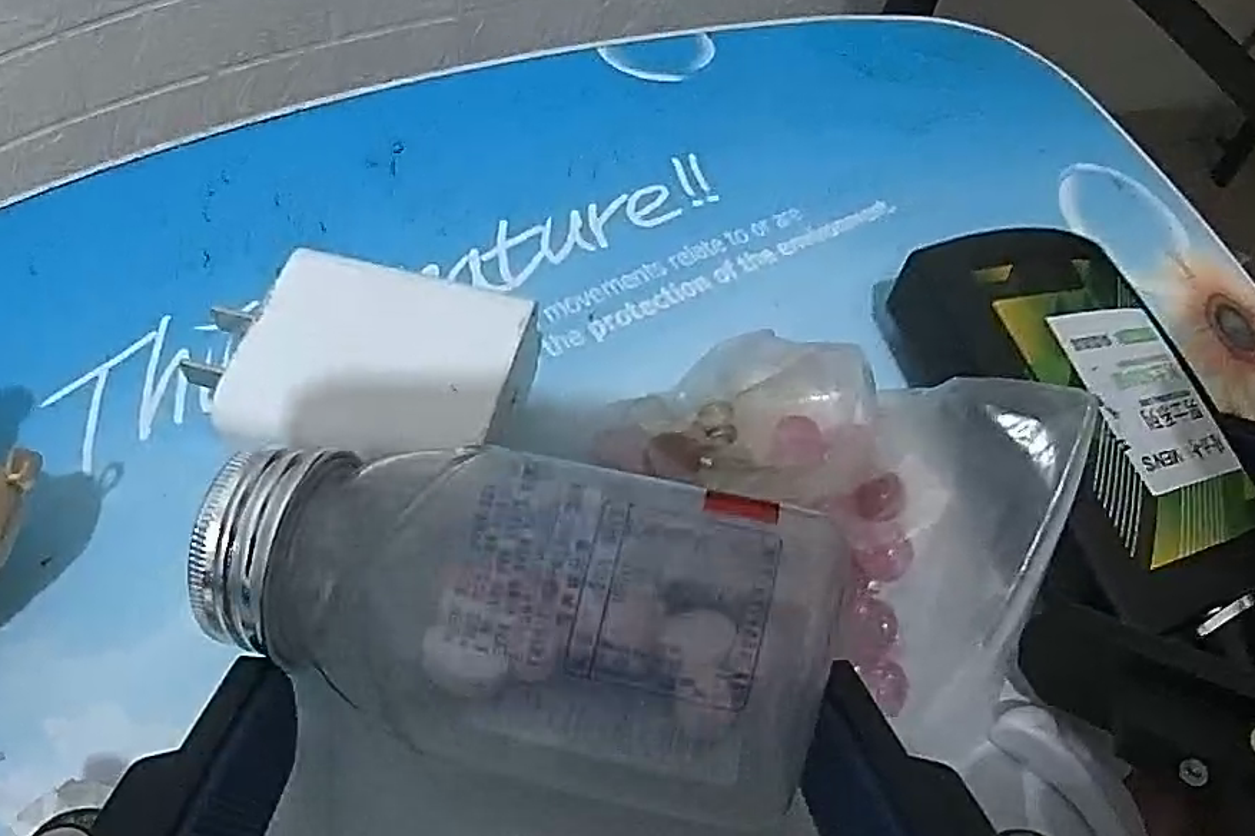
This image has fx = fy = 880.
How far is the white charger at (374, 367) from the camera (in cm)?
14.4
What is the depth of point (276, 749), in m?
0.10
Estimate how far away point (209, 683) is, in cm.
13.1
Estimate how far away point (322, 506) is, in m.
0.11
